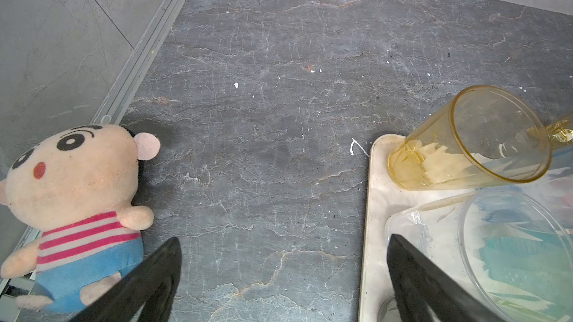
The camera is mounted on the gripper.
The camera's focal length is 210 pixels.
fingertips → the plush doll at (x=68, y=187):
228 mm
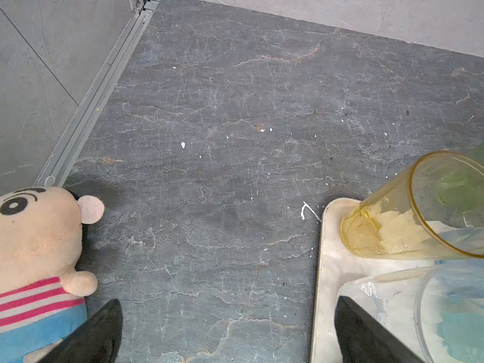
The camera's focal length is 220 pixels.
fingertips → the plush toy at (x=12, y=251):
229 mm
